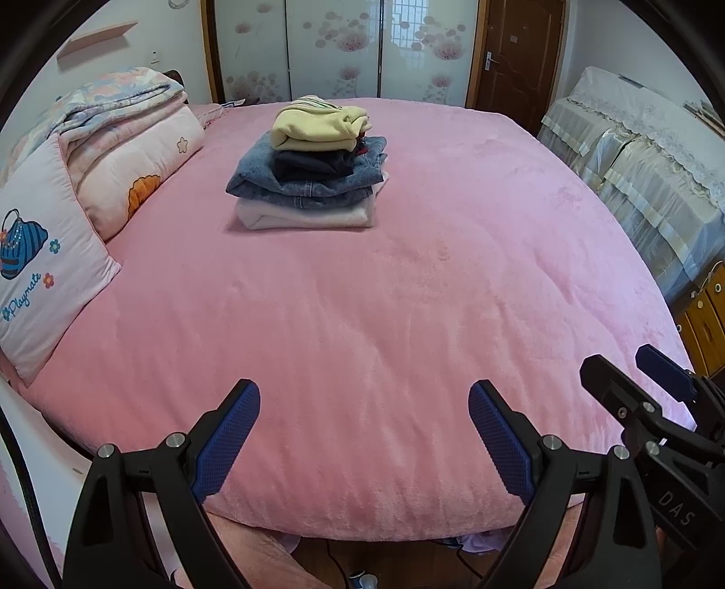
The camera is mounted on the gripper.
depth to the pink bed located at (385, 326) (millimetres)	350
camera range to pixel (373, 466) (millimetres)	246
direct distance the pink bed located at (385, 326)–pixel (263, 499) (millimetres)	252
pixel (430, 471) range from camera (millimetres)	243
